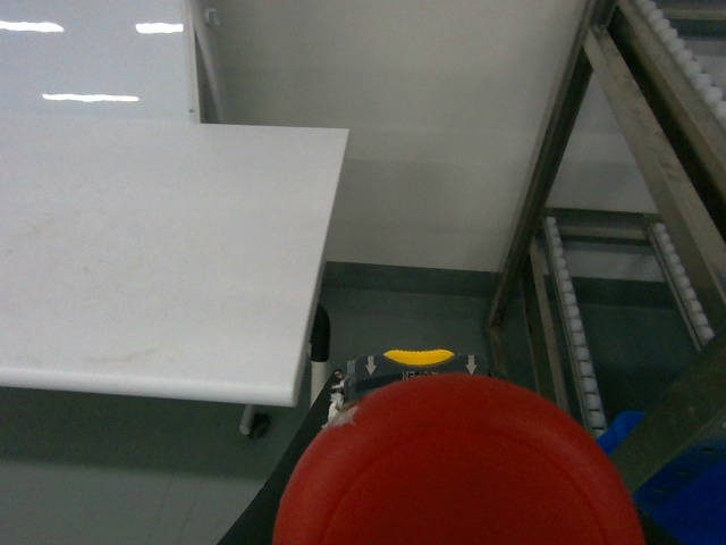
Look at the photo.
Query: What distance is there between the spot at column 241, row 271 and the spot at column 288, row 234? (in inches) Reply in plain English.
Result: The actual distance between the spot at column 241, row 271 and the spot at column 288, row 234 is close to 3.2 inches.
Query: What's the camera depth reading for the roller rack seen at column 669, row 170? (in inches) Reply in plain English.
Result: The range from the camera to the roller rack seen at column 669, row 170 is 21.4 inches.
Query: Where in the image do you see the white counter, and how far from the camera (in inches)?
Result: column 146, row 237, 21.4 inches
Query: At what distance from the camera does the spot at column 690, row 256 appear? (in inches) Reply in plain English.
Result: The distance between the lens and the spot at column 690, row 256 is 18.3 inches.
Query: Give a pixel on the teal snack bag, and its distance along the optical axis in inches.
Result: I'd need a view that shows the teal snack bag, and this one doesn't.
